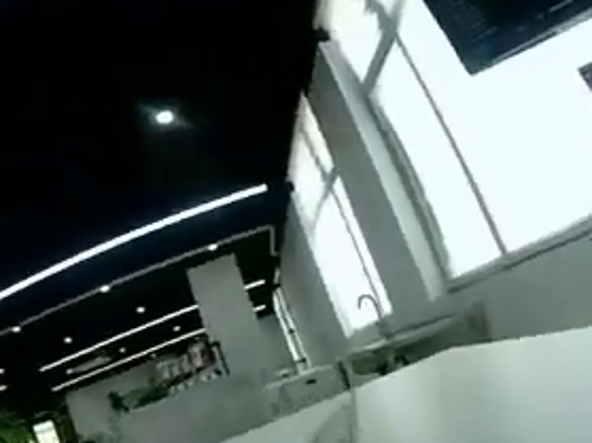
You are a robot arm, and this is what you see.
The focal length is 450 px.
Which is farther from the spot the photo was taken from, the surface at (569, 206) or the surface at (459, 164)?

That would be the surface at (459, 164).

Length of the straight line joining the surface at (569, 206) and the surface at (160, 119), in metres?

~2.92 m

Estimate the camera's range to the surface at (270, 234). (in metres)

Looks like 5.27 m.

Can you measure the surface at (359, 134) to the surface at (270, 234), in metres?

Best guess: 2.98 m.

Depth check: which is nearer the camera, the surface at (160, 119) or the surface at (480, 246)?

The surface at (480, 246).

Between the surface at (359, 134) and the surface at (578, 272), which is nearer the lens?

The surface at (578, 272) is in front.

Please compute the straight-line distance between the surface at (459, 164) and the surface at (480, 246). (in metres)

It comes to 0.38 m.

